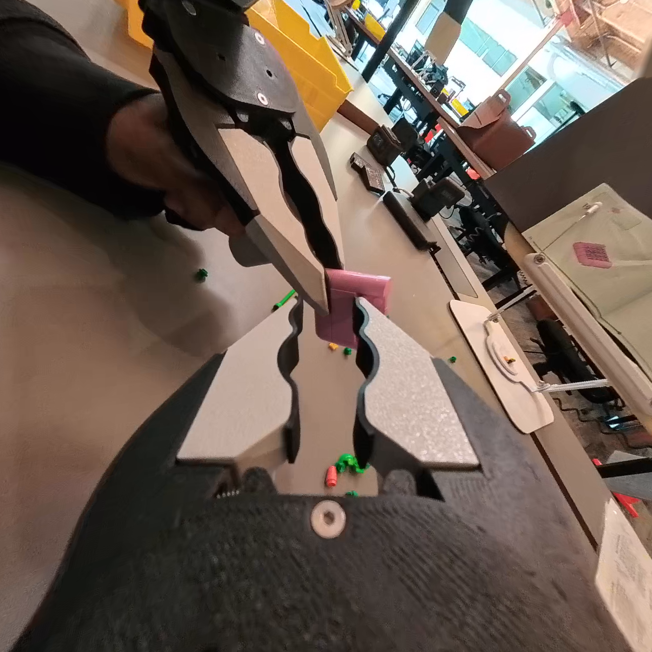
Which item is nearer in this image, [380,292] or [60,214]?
[380,292]

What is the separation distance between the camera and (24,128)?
0.168 metres

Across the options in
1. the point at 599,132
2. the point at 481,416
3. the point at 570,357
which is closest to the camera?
the point at 481,416

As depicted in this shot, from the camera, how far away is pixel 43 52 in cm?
16.2

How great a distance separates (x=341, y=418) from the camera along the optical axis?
0.232 metres

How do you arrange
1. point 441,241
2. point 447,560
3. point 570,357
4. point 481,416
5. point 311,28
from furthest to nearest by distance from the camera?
point 570,357, point 311,28, point 441,241, point 481,416, point 447,560

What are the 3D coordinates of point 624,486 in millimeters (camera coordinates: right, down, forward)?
(1587, 851, 1488)

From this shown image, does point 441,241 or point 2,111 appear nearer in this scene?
point 2,111

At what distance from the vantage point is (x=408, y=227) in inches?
20.75

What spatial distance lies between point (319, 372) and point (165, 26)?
217mm

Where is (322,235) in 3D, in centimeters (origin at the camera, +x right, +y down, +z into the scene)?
(-0.2, -5.3, 16.4)

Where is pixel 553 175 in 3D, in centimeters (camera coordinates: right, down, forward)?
(29.7, -19.7, 36.1)

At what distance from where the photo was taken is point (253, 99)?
0.458ft

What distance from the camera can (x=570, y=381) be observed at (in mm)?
1737

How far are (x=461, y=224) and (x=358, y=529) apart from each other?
3.778 m

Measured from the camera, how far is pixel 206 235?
25.2 centimetres

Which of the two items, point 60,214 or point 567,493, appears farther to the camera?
point 567,493

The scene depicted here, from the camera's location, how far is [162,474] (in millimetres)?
61

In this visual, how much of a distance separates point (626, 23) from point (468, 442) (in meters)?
7.529

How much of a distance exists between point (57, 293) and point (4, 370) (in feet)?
0.160

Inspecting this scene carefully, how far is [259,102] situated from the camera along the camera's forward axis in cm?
14.1

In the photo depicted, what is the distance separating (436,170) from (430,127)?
325 millimetres

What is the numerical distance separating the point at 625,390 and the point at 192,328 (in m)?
0.444
